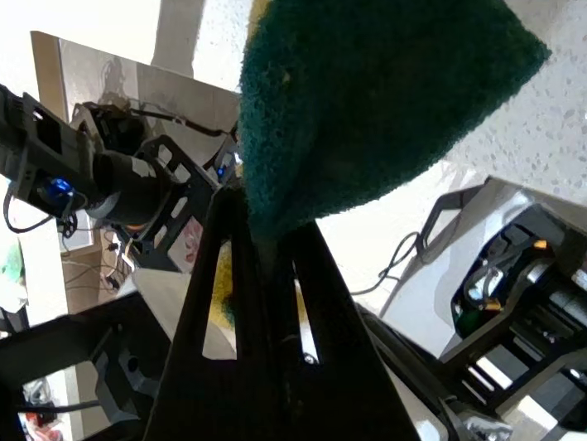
pixel (134, 7) depth (from camera) (centimeters): 61.9
Euclidean distance pixel (134, 7) to pixel (481, 313) (centimeters): 85.7
depth order pixel (503, 326) vs pixel (126, 399) - farther: pixel (503, 326)
pixel (502, 399) distance from lens (centimeters): 88.7
farther of pixel (53, 296) and pixel (481, 313): pixel (53, 296)
camera depth of pixel (522, 278) (centimeters): 104.4
